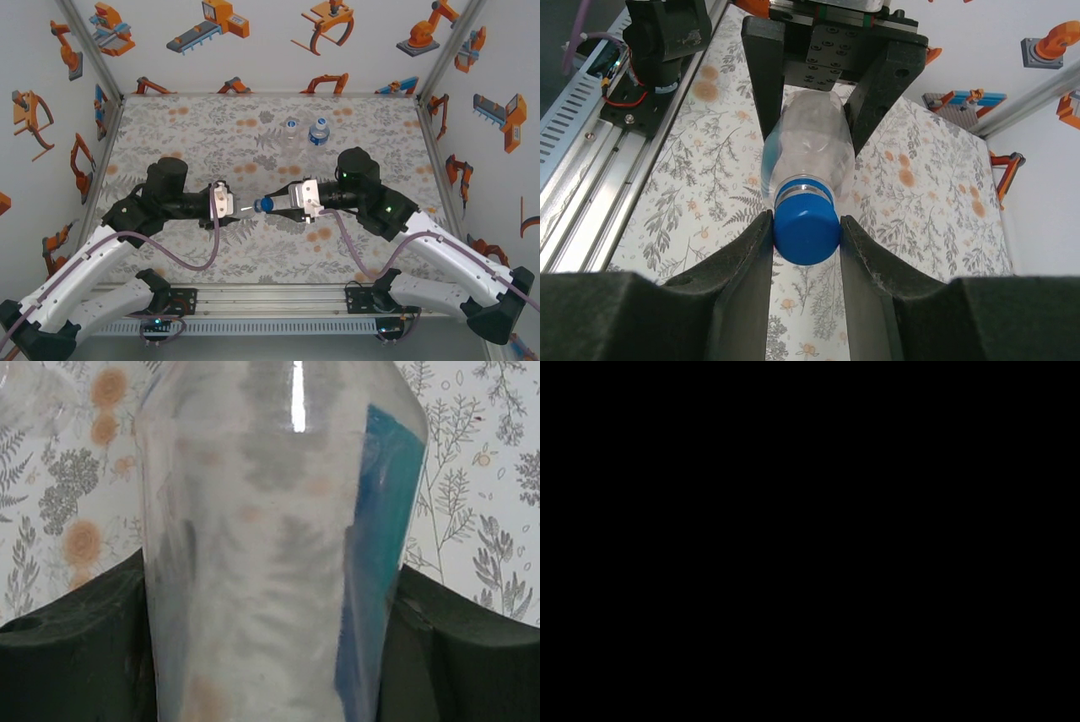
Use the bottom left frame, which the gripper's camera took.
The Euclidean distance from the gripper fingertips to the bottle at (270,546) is 7.0 centimeters.
